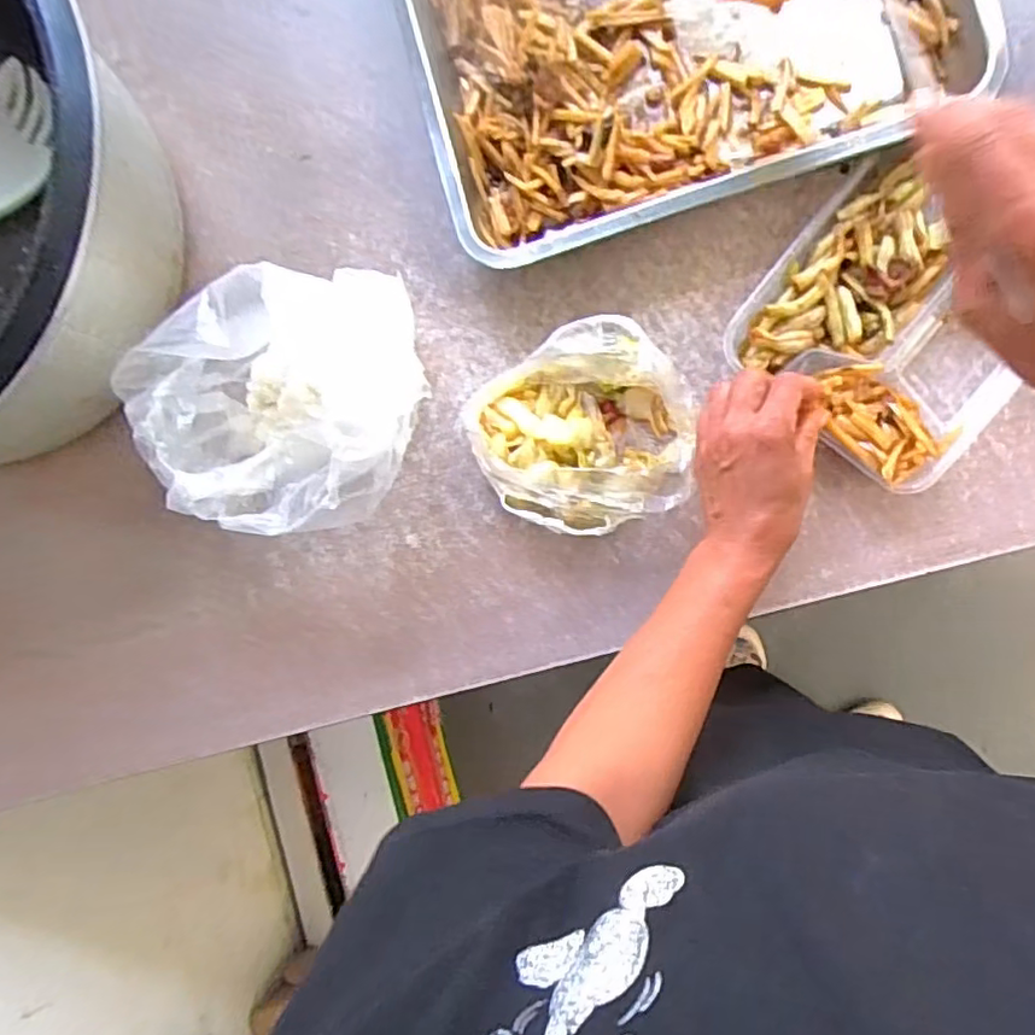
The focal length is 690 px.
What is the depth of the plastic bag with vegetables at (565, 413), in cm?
50.3
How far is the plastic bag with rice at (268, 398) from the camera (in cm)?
50.5
